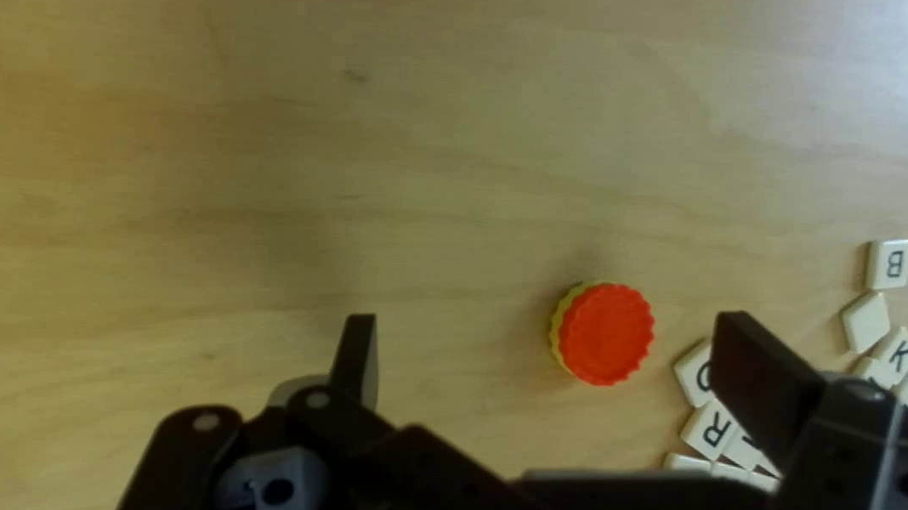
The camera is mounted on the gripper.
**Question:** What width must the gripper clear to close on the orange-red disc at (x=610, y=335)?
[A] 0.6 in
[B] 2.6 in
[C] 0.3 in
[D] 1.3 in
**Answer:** [D]

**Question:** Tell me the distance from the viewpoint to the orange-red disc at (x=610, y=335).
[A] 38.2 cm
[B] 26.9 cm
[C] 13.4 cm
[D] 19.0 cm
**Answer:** [D]

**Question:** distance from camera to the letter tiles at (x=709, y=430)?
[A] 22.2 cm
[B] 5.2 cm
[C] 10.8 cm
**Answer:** [A]

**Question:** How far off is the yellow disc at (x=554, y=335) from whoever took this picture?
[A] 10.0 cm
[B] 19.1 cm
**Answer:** [B]

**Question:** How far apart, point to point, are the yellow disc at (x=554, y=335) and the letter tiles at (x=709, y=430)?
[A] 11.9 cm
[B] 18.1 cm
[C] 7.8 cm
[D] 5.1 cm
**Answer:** [C]

